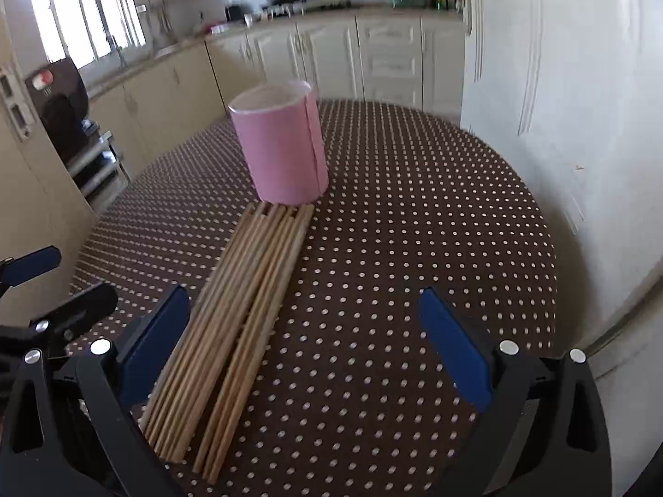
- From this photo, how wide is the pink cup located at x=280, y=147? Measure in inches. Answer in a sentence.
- The width across the pink cup located at x=280, y=147 works out to 3.0 inches.
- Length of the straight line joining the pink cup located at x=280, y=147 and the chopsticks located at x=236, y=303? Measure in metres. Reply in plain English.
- Straight-line distance, the pink cup located at x=280, y=147 to the chopsticks located at x=236, y=303: 0.136 metres.
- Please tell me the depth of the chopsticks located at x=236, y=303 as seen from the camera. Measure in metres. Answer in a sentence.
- In camera coordinates, the chopsticks located at x=236, y=303 has a depth of 0.213 metres.
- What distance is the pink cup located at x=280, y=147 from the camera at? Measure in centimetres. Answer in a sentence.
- In this image, the depth of the pink cup located at x=280, y=147 is roughly 24.6 centimetres.
